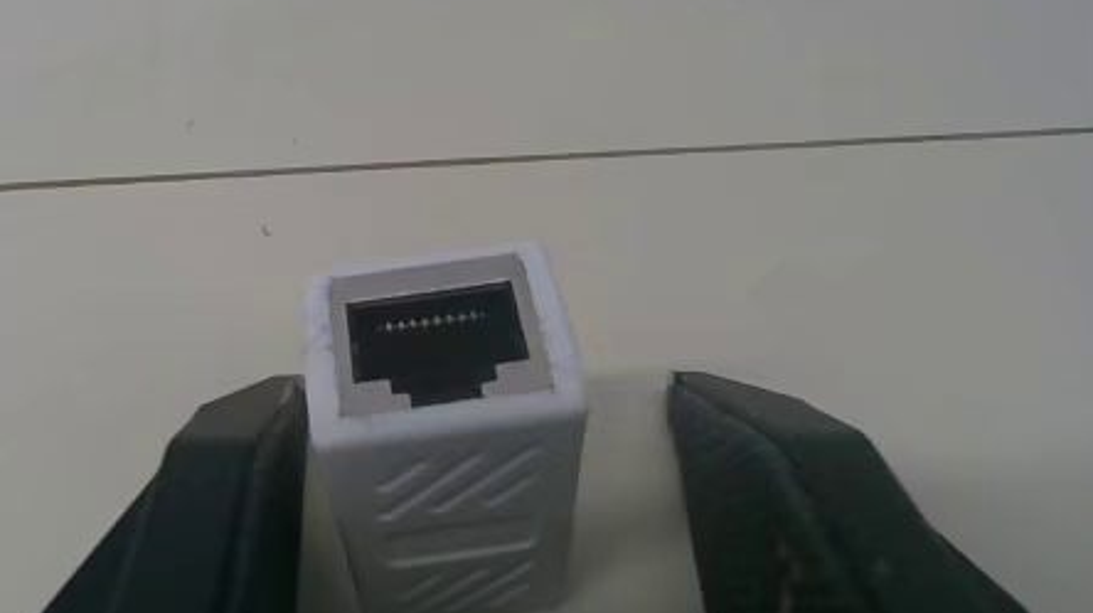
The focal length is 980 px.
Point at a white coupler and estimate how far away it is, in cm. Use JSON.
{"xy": [444, 439], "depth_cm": 7.7}
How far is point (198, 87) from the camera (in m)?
0.137
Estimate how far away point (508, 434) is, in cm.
7.8
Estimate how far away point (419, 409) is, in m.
0.078
